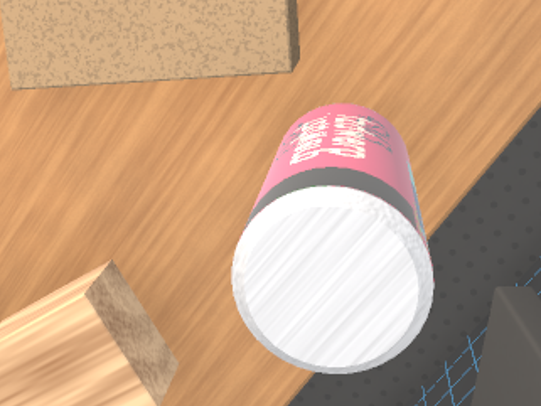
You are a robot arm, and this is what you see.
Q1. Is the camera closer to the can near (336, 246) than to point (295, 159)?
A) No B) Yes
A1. B)

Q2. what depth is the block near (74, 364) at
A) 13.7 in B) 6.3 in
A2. A)

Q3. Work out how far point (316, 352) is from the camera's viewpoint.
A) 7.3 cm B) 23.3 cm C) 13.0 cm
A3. B)

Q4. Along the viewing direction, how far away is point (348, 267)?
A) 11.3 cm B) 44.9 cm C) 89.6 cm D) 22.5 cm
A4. D)

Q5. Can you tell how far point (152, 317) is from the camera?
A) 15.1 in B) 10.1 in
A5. A)

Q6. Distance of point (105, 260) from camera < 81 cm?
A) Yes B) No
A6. A)

